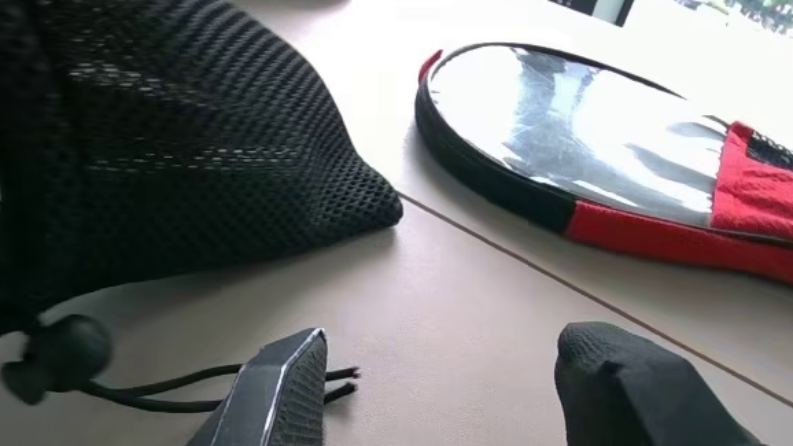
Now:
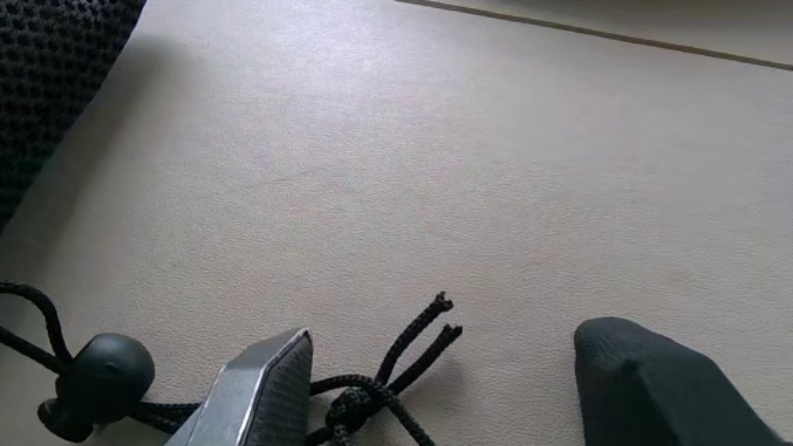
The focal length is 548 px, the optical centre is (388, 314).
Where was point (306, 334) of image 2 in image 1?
on the gripper
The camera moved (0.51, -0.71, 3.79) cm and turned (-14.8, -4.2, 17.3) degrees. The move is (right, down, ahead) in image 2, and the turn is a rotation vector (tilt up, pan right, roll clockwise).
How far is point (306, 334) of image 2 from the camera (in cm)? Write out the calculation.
Same point in image 1: it moves with the camera, so can't triangulate
Estimated depth: about 9.2 cm
